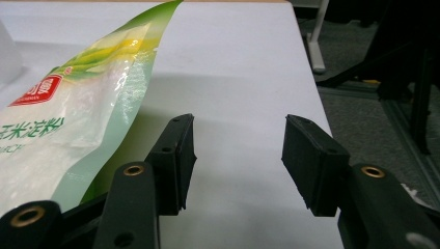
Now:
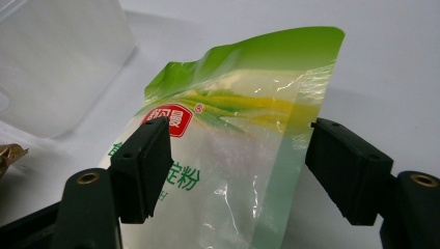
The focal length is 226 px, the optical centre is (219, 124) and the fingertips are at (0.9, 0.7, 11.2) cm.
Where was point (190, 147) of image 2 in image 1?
[57, 104]
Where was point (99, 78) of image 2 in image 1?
out of view
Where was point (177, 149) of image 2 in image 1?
[45, 110]
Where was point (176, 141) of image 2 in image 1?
[45, 104]
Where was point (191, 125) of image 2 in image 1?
[60, 86]
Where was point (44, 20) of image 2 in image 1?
out of view
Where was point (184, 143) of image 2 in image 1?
[52, 103]
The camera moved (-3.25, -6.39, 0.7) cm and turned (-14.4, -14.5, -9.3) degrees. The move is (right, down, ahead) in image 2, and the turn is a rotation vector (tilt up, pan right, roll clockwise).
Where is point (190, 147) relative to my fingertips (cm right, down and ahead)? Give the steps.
Same point in image 1: (57, 104)
Lens distortion: small
Corrected for the turn = (57, 104) rotated by (14.4, 14.5, 9.3) degrees = (134, 31)
Disparity in y = 31 - 147 = -116 px
Pixels from centre = 31 - 124 = -93 px
Depth = (focal length * move down - pixels from centre * move ahead) / disparity = (226 * (-6.39) - (-93) * 0.7) / (-116) = (-1444.14 - (-65.1)) / (-116) = -1379.04 / (-116) = 11.9 cm
Right of the camera = (x - centre x) * depth / focal length = (190 - 219) * 11.9 / 226 = -1.5 cm
Down from the camera = (y - centre y) * depth / focal length = (147 - 124) * 11.9 / 226 = 1.2 cm
From the fingertips = (right, down, depth) - fingertips = (-1.5, 1.2, 11.9) - (0.9, 0.7, 11.2) = (-2.4, 0.5, 0.7) cm
If I closed now, would that point be between the fingertips? maybe
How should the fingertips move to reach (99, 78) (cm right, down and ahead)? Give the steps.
Same point in image 1: out of view, so can't triangulate
Depth: about 20.0 cm
Right of the camera = (x - centre x) * depth / focal length = (99 - 219) * 20.0 / 226 = -10.6 cm
Down from the camera = (y - centre y) * depth / focal length = (78 - 124) * 20.0 / 226 = -4.1 cm
From the fingertips = (right, down, depth) - fingertips = (-10.6, -4.1, 20.0) - (0.9, 0.7, 11.2) = (-11.5, -4.8, 8.8) cm
If I closed now, would that point be between the fingertips? no
